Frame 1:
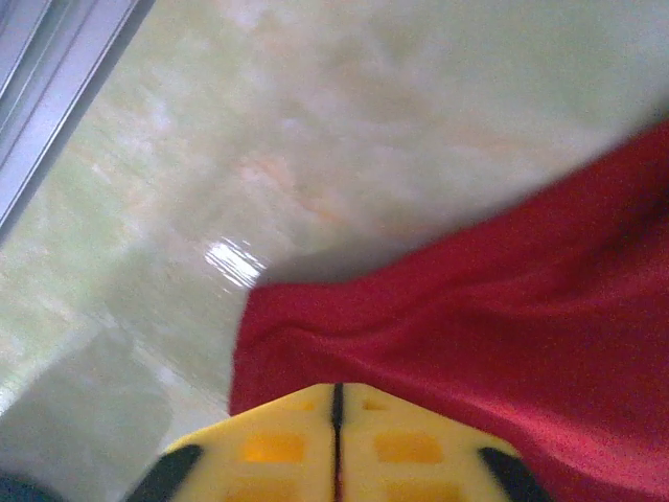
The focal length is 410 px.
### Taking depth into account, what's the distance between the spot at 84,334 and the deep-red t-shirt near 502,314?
roughly 15.4 cm

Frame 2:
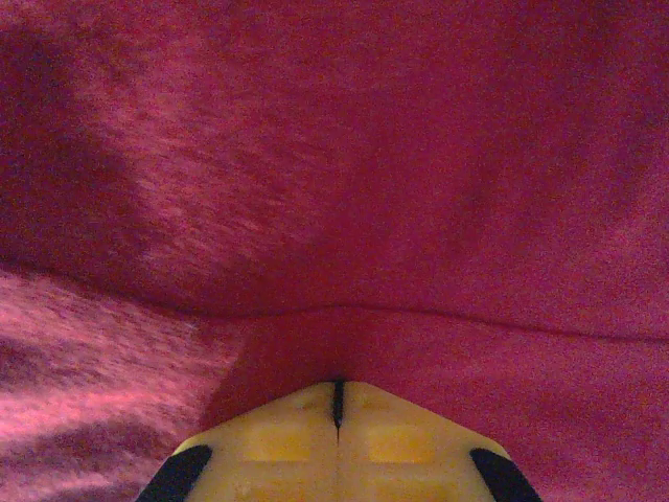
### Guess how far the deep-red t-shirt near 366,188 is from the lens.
roughly 7.1 cm

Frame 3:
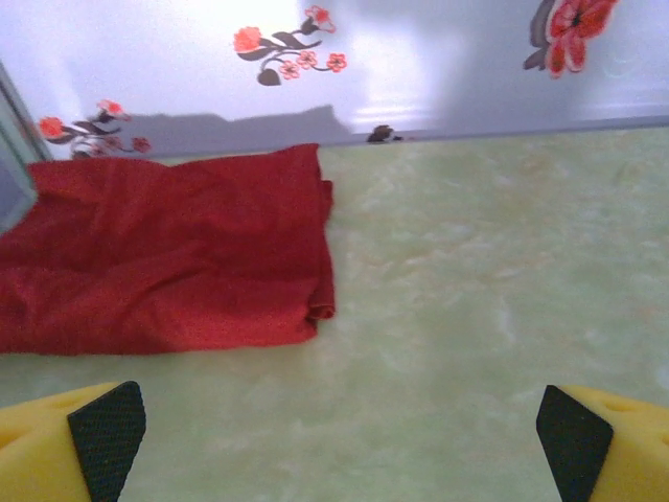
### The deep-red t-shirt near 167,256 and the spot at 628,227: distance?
roughly 37.8 cm

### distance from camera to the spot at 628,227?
roughly 35.3 cm

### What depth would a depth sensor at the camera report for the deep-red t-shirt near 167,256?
roughly 28.4 cm

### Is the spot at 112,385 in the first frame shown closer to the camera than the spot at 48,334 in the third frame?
yes

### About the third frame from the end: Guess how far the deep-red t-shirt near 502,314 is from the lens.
roughly 13.4 cm

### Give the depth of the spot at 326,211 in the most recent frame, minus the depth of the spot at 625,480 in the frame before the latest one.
23.3 cm

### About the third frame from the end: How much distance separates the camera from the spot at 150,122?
roughly 12.4 cm

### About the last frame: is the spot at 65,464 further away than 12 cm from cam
no

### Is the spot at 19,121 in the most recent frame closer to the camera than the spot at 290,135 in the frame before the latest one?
no

